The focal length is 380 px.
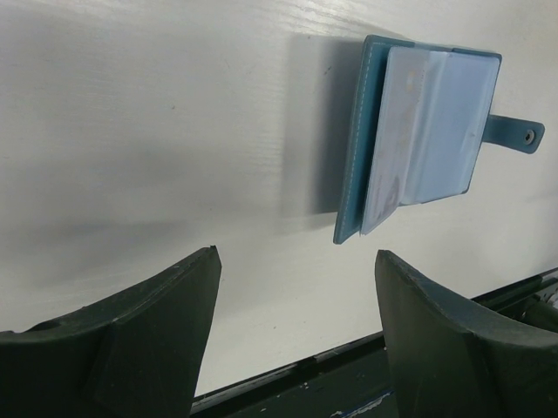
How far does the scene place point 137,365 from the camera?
8.2cm

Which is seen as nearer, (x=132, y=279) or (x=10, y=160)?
(x=10, y=160)

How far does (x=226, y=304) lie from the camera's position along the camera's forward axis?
0.694ft

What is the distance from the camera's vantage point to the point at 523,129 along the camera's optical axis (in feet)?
0.788

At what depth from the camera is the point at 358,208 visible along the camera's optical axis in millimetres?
196

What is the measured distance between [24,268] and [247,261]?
98 millimetres

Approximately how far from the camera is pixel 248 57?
0.544 feet

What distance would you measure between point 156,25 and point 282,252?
12.8cm

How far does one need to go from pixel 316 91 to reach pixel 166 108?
0.075 metres

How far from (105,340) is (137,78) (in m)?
0.108

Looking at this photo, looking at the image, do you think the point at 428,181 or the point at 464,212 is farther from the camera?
the point at 464,212

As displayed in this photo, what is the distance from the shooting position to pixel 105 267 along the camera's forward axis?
16.9cm

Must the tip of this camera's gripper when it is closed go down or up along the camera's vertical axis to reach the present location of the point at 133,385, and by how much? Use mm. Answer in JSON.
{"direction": "down", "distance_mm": 19}

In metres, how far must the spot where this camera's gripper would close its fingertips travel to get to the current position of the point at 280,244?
0.067

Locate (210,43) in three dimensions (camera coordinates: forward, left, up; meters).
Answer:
(0.156, 0.027, 0.067)

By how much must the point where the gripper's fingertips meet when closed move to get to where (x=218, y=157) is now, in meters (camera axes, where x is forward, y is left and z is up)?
(0.027, 0.035, 0.042)

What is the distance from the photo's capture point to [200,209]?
0.182m

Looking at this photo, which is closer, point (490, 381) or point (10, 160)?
point (490, 381)

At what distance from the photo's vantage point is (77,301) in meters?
0.168

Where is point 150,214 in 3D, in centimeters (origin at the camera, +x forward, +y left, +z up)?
(17.0, 5.6, -0.3)

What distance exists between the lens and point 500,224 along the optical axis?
35.6 centimetres

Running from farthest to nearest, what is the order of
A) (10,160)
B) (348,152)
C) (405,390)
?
(348,152)
(10,160)
(405,390)

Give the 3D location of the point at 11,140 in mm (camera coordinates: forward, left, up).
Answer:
(136, 90, 23)

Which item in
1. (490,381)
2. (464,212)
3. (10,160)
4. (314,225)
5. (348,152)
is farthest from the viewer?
(464,212)

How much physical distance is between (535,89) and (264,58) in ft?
0.846

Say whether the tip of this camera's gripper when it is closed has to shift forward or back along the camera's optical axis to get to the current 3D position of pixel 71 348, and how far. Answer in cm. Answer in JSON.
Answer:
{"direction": "back", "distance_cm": 8.8}

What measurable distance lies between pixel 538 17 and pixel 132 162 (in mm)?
298
